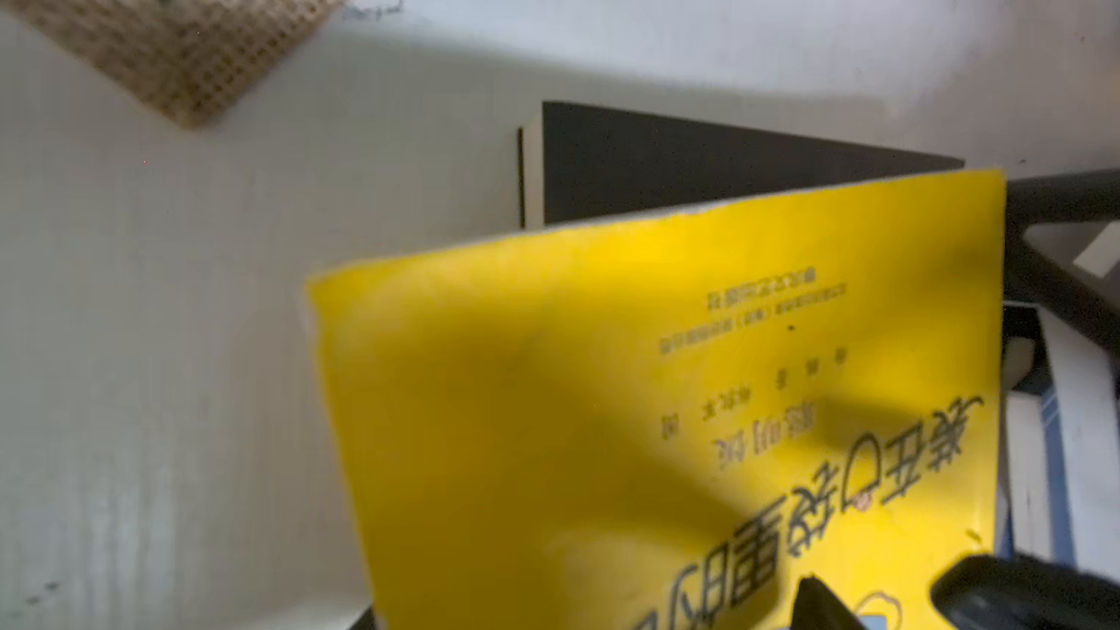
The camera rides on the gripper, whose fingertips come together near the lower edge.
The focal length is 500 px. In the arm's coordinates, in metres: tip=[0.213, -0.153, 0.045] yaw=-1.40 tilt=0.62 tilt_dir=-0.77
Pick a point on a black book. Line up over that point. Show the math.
Black book: pixel (605, 163)
Spot straight below the gripper: (611, 604)
Gap right in the picture ≈ 0.010 m
Gap up in the picture ≈ 0.081 m
Picture right, in the arm's axes = (cos(yaw), sin(yaw)) = (cos(-1.40), sin(-1.40)) = (0.170, -0.985)
Picture up, in the arm's axes = (-sin(yaw), cos(yaw)) = (0.985, 0.170)
Move = gap right × picture right + gap up × picture up = 0.010 × (0.170, -0.985) + 0.081 × (0.985, 0.170) = (0.081, 0.004) m
Target = tip + move = (0.213, -0.153) + (0.081, 0.004) = (0.294, -0.149) m
Distance to move = √(0.081² + 0.004²) = 0.081 m
Already lined up (within 0.02 m)? 0.081 ≥ 0.02, so no
